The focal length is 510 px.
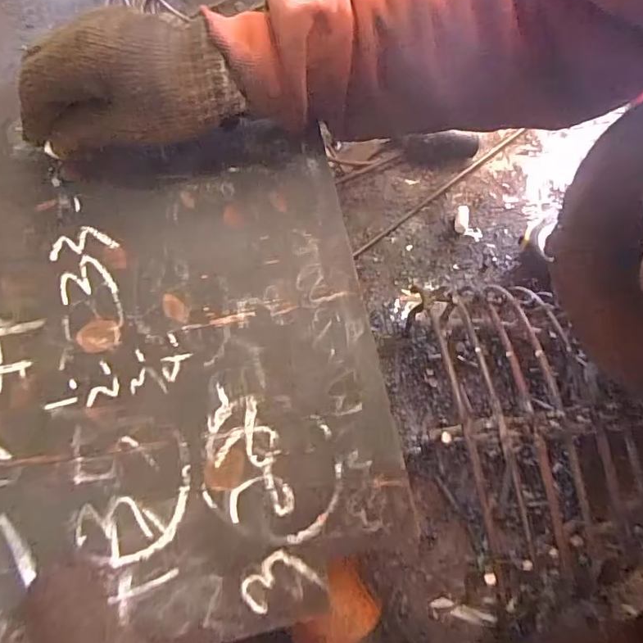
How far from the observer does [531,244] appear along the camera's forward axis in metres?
0.437

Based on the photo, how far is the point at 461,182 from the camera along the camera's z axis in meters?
0.488

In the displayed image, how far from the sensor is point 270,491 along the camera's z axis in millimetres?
315

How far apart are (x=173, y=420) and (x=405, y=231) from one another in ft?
0.901

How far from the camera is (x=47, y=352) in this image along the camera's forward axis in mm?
321

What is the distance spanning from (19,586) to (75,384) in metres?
0.104

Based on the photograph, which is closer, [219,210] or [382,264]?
[219,210]

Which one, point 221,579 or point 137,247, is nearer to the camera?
point 221,579

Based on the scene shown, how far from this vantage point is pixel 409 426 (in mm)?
424

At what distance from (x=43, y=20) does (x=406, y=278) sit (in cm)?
50.5

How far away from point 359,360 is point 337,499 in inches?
3.35

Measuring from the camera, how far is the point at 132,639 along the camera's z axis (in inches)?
10.83

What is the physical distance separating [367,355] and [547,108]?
22.5 centimetres

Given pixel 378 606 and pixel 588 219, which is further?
pixel 378 606

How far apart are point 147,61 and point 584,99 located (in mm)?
302

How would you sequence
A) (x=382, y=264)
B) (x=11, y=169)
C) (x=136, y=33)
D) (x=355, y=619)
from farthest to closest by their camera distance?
(x=382, y=264) > (x=11, y=169) > (x=355, y=619) > (x=136, y=33)

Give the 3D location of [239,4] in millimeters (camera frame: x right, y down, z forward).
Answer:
(-95, -372, 553)

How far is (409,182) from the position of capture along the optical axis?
0.491m

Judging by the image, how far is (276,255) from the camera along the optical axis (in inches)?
14.34

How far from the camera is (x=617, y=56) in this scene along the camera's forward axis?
30.3 centimetres

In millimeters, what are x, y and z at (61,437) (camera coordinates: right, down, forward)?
(-151, 66, 306)

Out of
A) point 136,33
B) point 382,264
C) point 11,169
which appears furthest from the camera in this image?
point 382,264

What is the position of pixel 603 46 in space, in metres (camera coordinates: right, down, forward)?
(0.175, -0.171, 0.296)
